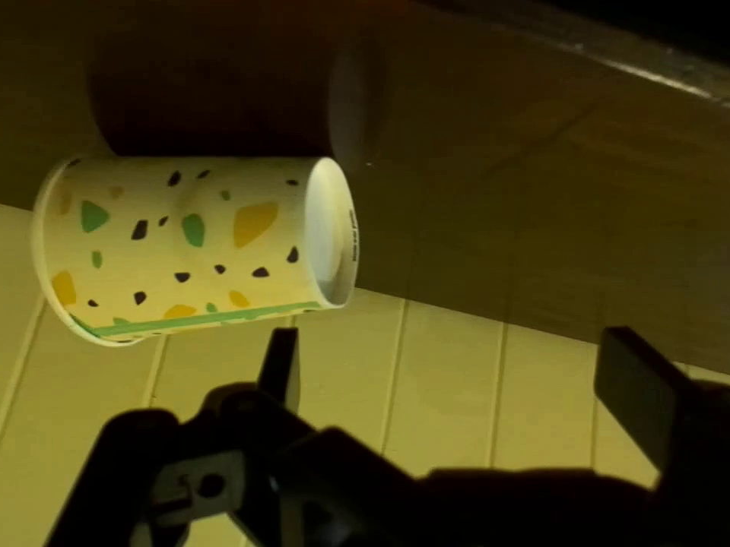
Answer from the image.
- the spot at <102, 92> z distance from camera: 21 cm
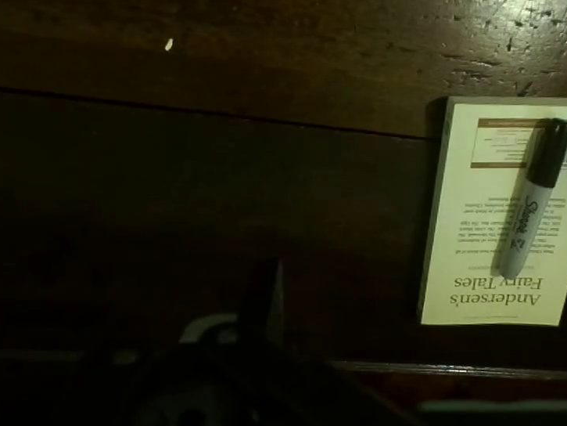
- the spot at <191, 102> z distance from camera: 42 cm
